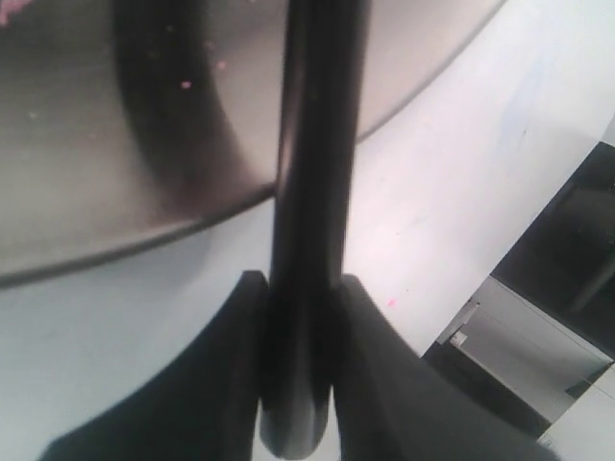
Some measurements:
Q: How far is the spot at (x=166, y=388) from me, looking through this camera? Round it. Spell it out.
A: Three inches.
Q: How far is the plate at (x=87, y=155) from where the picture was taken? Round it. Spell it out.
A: Three inches.
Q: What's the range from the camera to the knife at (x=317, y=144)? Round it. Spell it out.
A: Three inches.
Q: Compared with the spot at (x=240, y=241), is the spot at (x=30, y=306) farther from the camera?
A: No.
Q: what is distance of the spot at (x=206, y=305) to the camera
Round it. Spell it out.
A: Five inches.
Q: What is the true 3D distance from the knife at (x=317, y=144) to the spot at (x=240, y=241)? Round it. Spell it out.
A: Two inches.
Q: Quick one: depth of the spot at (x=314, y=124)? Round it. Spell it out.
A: Three inches.
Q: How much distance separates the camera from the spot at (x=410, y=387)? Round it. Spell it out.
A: Three inches.
